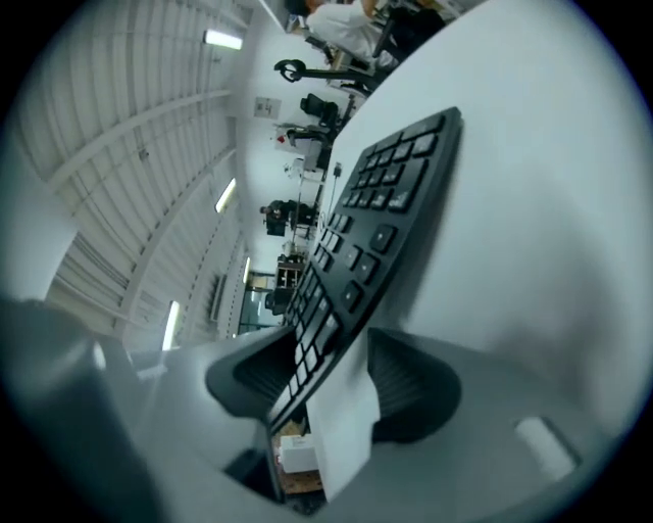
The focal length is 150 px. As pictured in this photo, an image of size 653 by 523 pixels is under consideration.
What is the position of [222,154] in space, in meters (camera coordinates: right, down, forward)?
(-2.590, -2.460, 2.935)

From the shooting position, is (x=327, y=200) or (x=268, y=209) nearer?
(x=327, y=200)

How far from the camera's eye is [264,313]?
4.998m

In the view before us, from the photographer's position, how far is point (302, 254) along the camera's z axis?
5.811 metres

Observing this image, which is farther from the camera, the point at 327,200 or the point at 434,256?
the point at 327,200

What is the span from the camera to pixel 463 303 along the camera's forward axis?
0.073 meters

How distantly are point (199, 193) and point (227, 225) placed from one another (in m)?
1.663

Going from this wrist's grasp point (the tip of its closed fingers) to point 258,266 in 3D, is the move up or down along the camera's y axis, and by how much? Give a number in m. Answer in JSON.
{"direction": "down", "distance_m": 0.358}

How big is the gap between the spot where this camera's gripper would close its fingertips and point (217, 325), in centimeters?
499.0

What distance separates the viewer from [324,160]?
2.847m

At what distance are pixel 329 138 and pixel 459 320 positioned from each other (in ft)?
9.772

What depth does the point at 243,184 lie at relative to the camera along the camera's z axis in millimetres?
4204

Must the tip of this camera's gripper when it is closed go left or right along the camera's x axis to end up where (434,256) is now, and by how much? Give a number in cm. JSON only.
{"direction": "right", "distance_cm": 7.7}

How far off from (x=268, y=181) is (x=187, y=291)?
3.579 meters

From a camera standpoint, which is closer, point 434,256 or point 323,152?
point 434,256

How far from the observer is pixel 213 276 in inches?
145.62

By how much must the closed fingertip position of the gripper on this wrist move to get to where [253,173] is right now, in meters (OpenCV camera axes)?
(-2.188, -2.449, 3.819)

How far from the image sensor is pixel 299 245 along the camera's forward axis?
18.734 ft

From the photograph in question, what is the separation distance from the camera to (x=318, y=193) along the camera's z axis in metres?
4.578

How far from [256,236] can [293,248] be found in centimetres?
167.2

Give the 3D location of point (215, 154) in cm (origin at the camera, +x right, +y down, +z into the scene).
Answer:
(-265.0, -235.8, 275.0)

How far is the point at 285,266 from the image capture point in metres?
4.428

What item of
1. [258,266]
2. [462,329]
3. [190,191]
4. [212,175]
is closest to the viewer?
[462,329]

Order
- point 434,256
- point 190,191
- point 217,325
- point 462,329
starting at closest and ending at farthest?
point 462,329
point 434,256
point 190,191
point 217,325

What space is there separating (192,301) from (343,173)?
12.903 feet

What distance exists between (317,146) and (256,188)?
243.6 centimetres

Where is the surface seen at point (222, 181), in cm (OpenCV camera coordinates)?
(-285.2, -199.4, 344.1)
